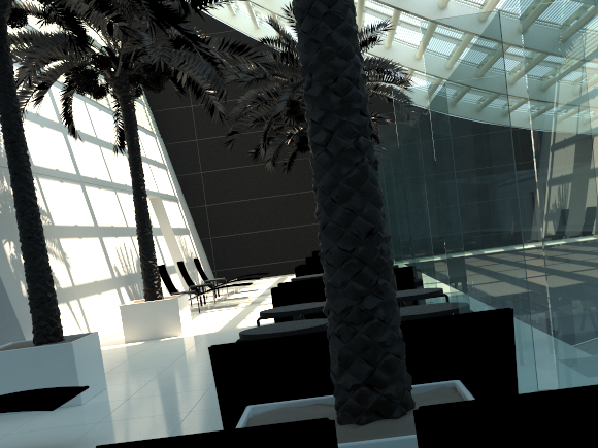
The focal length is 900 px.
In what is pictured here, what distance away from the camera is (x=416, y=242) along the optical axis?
345 inches

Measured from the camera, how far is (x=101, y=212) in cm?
2095

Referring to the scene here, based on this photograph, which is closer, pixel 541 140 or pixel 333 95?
pixel 541 140

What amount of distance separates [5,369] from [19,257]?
5841 millimetres

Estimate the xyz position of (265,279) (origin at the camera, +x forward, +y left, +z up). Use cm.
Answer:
(3241, 121, -202)

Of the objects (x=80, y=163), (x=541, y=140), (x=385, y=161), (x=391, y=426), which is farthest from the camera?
(x=80, y=163)

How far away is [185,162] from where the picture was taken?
112ft

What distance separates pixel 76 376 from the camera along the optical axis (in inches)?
351

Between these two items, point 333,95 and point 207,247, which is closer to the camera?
point 333,95

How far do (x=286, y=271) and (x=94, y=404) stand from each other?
82.8ft

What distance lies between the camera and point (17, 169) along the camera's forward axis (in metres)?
9.51

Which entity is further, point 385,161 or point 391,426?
point 385,161

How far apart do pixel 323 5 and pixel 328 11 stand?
0.03 meters

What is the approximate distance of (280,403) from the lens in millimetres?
4107

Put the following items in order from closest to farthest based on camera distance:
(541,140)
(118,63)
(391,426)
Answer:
1. (541,140)
2. (391,426)
3. (118,63)

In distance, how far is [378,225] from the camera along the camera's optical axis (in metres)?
3.62

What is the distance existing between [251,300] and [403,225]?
1078cm

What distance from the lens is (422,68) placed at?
2736 centimetres

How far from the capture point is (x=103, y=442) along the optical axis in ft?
22.7

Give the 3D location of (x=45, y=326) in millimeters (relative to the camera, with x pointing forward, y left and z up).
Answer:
(9443, 2674, -1090)

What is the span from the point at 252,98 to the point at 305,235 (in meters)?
12.3

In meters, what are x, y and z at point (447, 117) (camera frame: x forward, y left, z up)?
(5.94, -0.96, 0.68)

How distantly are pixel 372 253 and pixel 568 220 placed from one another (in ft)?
2.67
